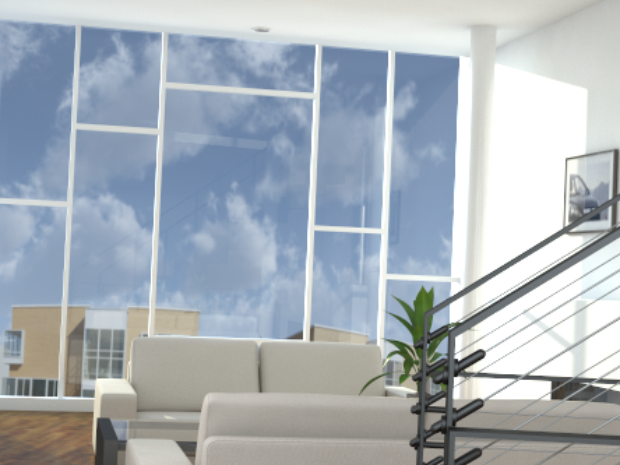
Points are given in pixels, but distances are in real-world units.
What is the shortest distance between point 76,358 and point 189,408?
1935 mm

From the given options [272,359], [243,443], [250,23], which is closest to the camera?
[243,443]

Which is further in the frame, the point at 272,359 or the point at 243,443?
the point at 272,359

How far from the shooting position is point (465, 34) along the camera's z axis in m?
7.52

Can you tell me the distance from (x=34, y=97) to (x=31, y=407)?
1.92 meters

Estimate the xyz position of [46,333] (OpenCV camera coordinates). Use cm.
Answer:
(-164, 62, 765)

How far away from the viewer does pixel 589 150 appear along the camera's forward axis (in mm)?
6580

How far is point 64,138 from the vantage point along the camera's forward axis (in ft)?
25.3

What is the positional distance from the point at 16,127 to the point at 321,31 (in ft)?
6.52

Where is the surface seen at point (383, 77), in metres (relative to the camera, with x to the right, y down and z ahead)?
(0.48, -1.02, 8.19)

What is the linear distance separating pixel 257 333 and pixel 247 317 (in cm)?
12

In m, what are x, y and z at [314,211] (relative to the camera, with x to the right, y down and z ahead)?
(0.03, -0.14, 8.03)

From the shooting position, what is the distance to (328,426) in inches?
138

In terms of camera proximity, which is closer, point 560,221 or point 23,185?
point 560,221

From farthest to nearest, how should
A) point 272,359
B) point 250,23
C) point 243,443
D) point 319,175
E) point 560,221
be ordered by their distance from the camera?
1. point 319,175
2. point 250,23
3. point 560,221
4. point 272,359
5. point 243,443

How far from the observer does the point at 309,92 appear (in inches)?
317

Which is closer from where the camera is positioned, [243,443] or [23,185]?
[243,443]

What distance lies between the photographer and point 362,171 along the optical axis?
814 cm

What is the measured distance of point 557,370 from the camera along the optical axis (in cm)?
610

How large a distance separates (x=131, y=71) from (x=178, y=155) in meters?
0.60

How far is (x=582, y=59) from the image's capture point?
671 cm

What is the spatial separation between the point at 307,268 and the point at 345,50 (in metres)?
1.45

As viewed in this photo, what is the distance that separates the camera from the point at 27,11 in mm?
7349
